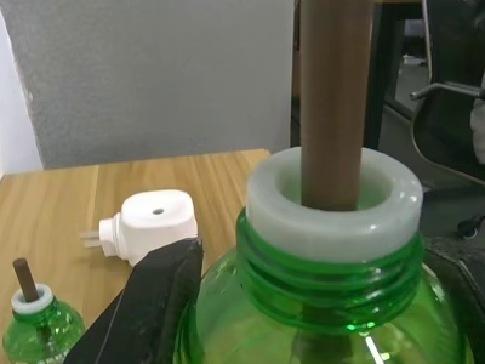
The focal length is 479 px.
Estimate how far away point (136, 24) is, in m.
0.62
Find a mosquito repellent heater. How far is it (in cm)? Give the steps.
Position in the image: (149, 226)
Opposite edges: (93, 248), (193, 202)
Apparent span = √((193 − 93)² + (248 − 202)²) = 110 px
Physical span ≈ 8.4 cm
Distance from the camera = focal length × physical span ÷ apparent span = 479 × 8.4 ÷ 110 = 36.6 cm
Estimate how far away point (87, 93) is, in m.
0.66
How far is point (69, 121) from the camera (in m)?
0.67
